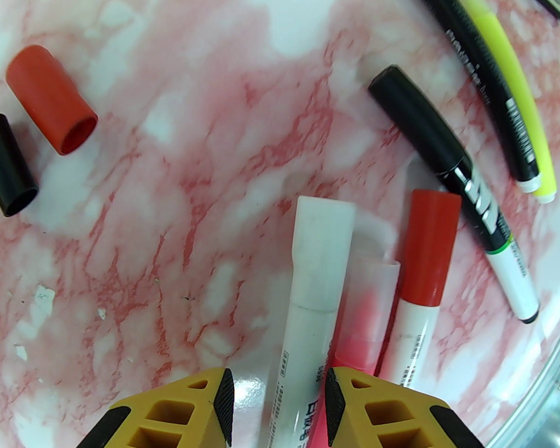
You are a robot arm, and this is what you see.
range the loose red cap @ (51, 99) to the red-capped marker @ (429, 246):
12.3 cm
range the yellow pen @ (511, 64) to the black-capped marker @ (430, 134):
7.3 cm
range the white-capped pen @ (317, 263) to the black pen @ (487, 78):
10.4 cm
range the pink highlighter @ (368, 311) to point (136, 178):
8.3 cm
range point (497, 297) to point (360, 178):
9.8 cm
